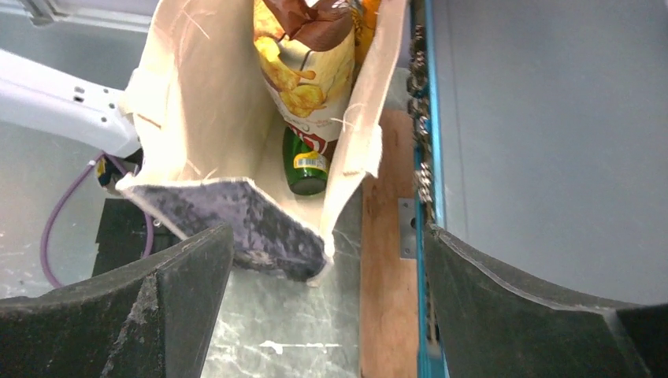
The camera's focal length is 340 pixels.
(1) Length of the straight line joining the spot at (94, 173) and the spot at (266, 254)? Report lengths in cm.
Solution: Best guess: 32.7cm.
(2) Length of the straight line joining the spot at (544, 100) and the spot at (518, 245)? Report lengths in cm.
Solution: Best guess: 13.3cm.
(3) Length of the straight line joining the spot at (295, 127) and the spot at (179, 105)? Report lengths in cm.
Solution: Best guess: 20.7cm.
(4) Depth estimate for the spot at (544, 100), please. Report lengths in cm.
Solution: 28.5cm, roughly.
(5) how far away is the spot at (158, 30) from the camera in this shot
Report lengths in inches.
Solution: 11.0in from the camera.
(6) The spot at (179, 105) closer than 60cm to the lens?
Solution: yes
